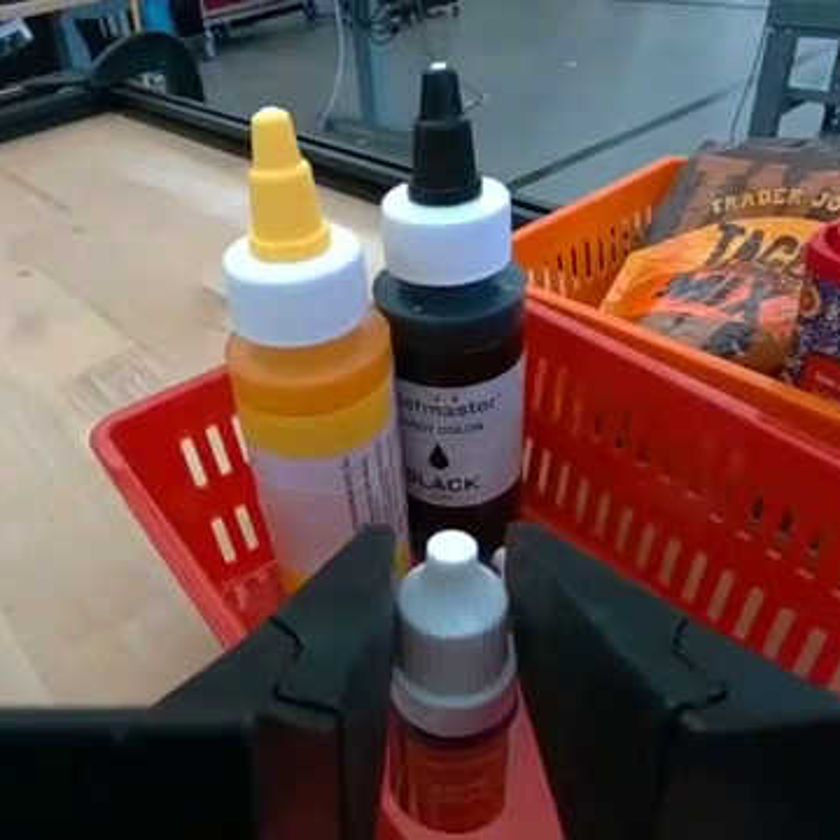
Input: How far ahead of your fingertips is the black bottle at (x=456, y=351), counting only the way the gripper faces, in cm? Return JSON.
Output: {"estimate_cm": 5.9}
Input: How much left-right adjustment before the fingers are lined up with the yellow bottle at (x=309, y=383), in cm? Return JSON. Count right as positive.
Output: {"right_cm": -2.3}
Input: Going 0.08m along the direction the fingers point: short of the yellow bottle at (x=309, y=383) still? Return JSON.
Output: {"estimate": false}
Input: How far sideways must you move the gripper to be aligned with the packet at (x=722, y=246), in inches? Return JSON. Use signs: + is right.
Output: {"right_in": 4.0}
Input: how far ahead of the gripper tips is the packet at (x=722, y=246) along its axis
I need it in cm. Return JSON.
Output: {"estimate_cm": 15.1}
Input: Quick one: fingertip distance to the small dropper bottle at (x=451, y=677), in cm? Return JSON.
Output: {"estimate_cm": 2.1}
